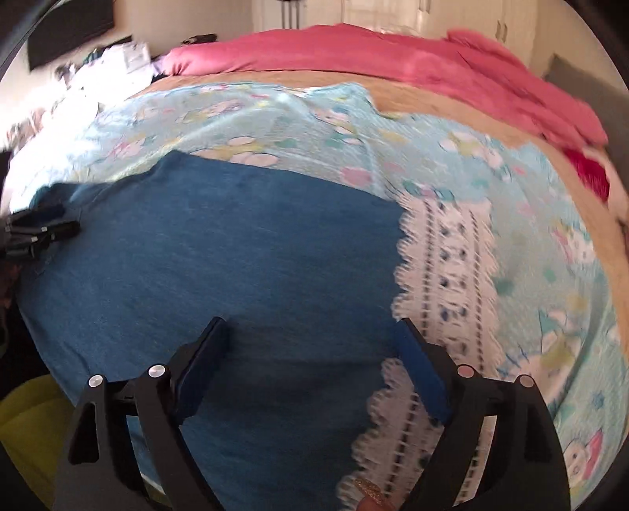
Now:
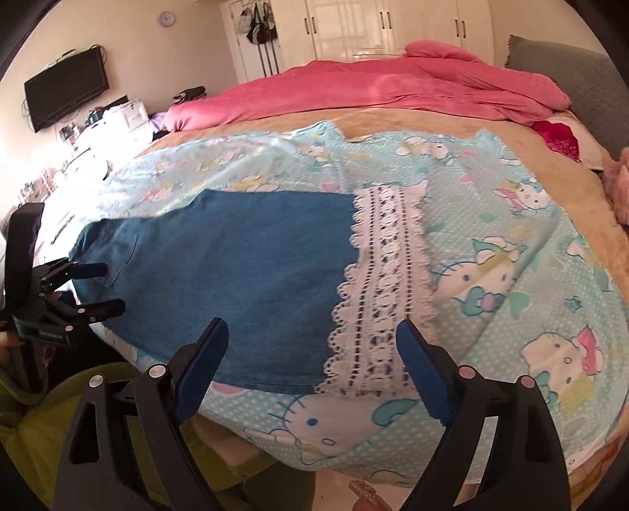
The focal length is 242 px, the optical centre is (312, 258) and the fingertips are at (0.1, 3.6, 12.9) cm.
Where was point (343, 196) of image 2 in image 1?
[380, 203]
